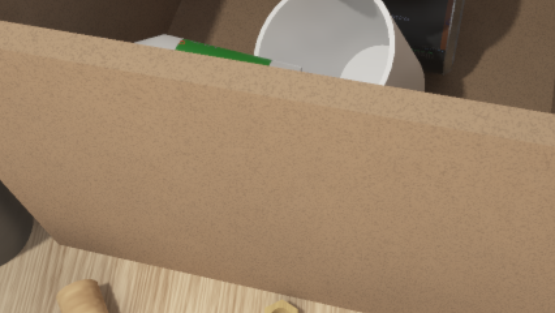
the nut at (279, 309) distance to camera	45.2 centimetres
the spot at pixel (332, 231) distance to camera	35.8 centimetres
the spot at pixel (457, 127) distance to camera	25.4 centimetres
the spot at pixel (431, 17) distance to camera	46.6 centimetres
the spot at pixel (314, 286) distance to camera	43.3 centimetres
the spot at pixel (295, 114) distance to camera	27.3 centimetres
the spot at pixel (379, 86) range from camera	26.5 centimetres
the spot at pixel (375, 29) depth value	45.7 centimetres
